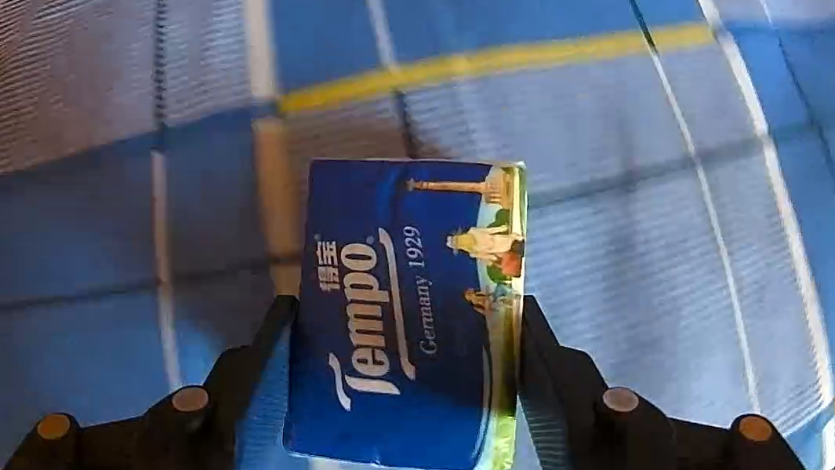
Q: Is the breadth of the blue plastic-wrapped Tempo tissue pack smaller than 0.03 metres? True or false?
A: false
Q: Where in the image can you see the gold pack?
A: not in this picture
